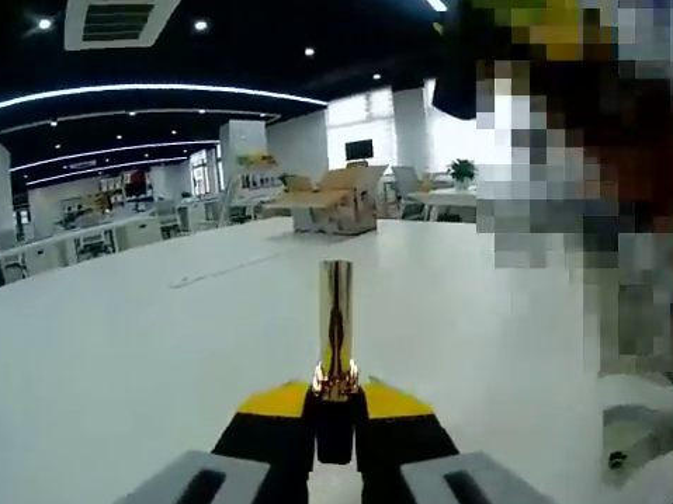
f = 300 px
Between pixel 413,80 and pixel 328,97, the one that lies farther from the camera is pixel 328,97.
Along the camera's viewing axis, pixel 295,101 is 17 feet out.
From the look of it, pixel 378,101 is 16 feet from the camera.
The distance between the lens and pixel 188,61 is 10 feet.
For pixel 547,427 versus pixel 169,369, the deeper object is pixel 169,369.
Pixel 328,97 and pixel 413,80 sit about 6 feet from each other.
